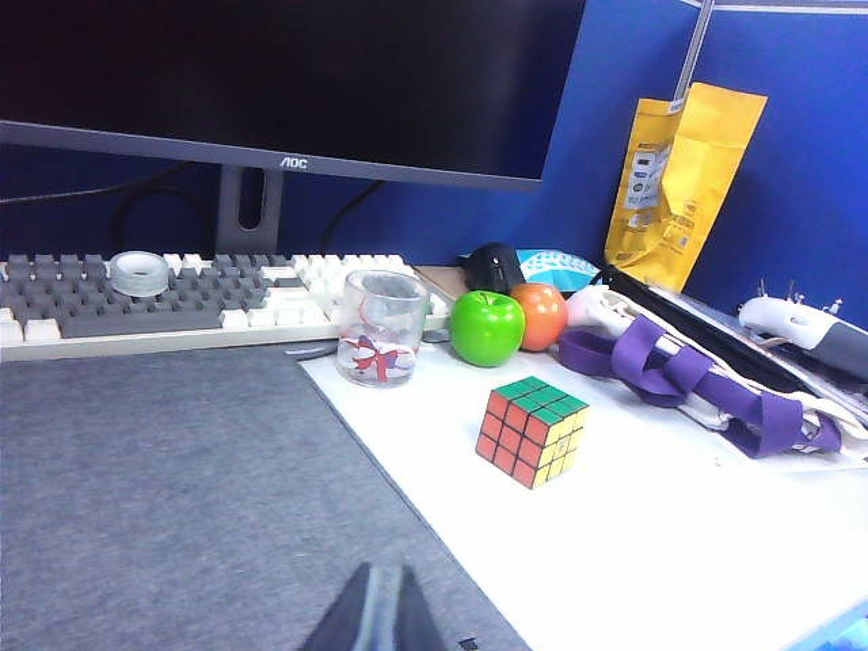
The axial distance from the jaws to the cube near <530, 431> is 29.0 centimetres.
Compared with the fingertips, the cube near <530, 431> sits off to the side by 6.8 centimetres to the right.
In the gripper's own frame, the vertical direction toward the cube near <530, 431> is down.
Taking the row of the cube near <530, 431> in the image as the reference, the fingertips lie below it.
